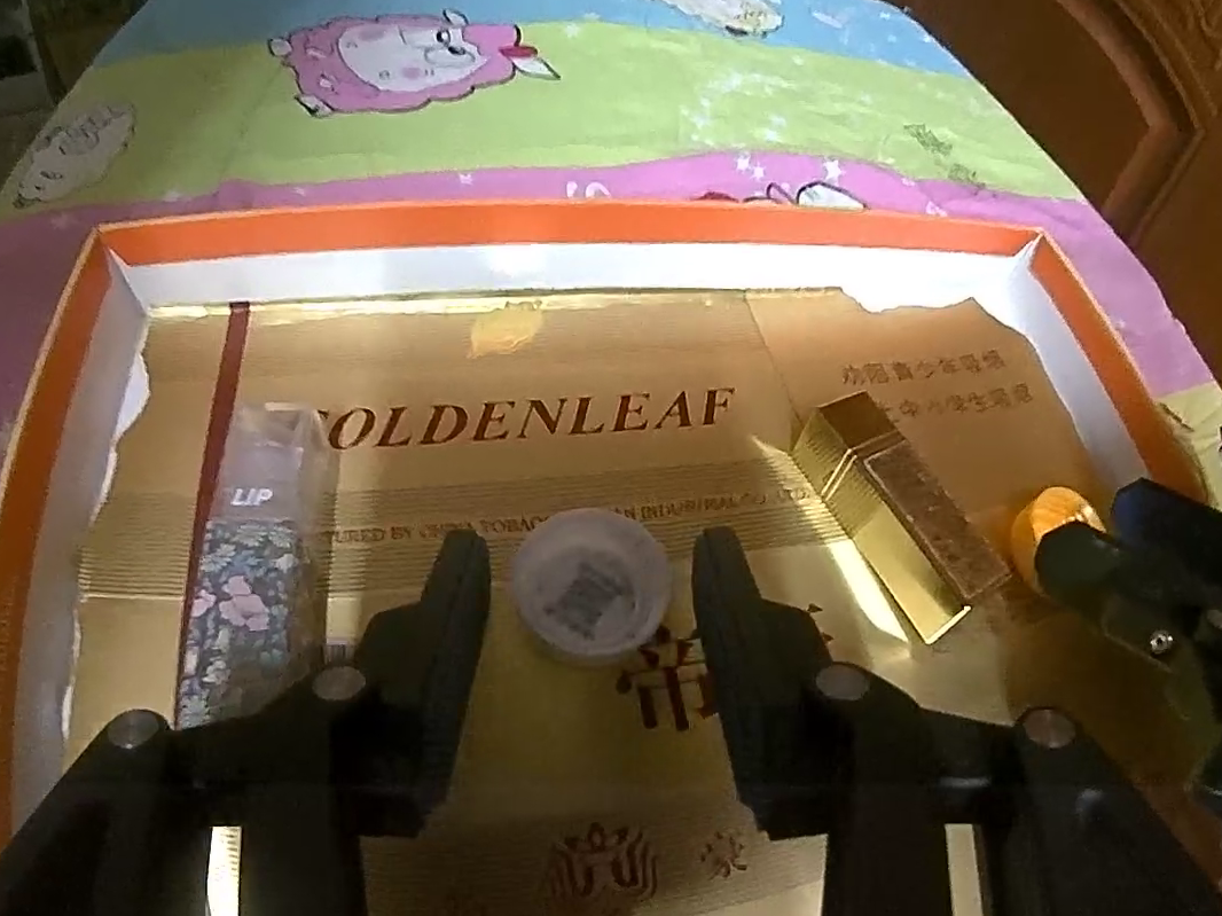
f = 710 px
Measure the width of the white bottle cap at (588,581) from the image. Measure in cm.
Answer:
My estimate is 3 cm.
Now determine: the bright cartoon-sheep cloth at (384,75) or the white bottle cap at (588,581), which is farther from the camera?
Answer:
The bright cartoon-sheep cloth is further away.
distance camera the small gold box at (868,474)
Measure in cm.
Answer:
Depth: 15 cm.
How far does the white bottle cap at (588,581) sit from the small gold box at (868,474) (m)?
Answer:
About 0.07 m.
